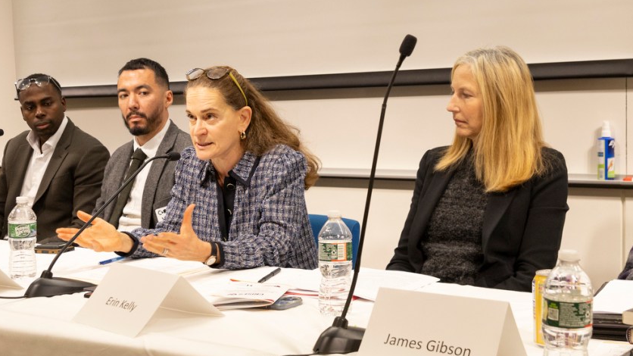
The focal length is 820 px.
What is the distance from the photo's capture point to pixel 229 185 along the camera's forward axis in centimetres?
243

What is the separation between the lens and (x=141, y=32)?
13.9ft

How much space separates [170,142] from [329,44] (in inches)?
33.8

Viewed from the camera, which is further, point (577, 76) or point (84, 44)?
point (84, 44)

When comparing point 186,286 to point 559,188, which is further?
point 559,188

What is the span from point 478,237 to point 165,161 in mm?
1312

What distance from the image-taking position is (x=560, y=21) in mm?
2977

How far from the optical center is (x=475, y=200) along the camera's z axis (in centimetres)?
243

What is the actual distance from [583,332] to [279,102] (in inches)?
114

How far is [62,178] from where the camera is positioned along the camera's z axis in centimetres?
347

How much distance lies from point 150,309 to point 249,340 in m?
0.19

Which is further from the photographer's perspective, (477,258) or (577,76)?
(577,76)

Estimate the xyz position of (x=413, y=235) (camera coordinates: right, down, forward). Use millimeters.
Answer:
(295, 176, 2490)

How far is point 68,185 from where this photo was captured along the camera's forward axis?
11.4ft

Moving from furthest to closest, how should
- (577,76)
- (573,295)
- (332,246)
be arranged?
1. (577,76)
2. (332,246)
3. (573,295)

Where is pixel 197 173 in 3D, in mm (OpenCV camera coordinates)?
(-362, -16, 2486)

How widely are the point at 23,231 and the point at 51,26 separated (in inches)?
110

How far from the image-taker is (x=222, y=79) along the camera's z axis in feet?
7.96

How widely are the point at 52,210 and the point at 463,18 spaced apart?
1.87 metres

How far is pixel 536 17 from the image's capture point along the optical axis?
9.94 ft

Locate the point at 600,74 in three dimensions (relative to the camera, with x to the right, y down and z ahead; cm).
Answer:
(102, -37, 290)

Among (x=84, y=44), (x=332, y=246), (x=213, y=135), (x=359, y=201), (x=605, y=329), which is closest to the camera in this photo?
(x=605, y=329)

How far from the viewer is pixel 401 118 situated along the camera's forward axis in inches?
135
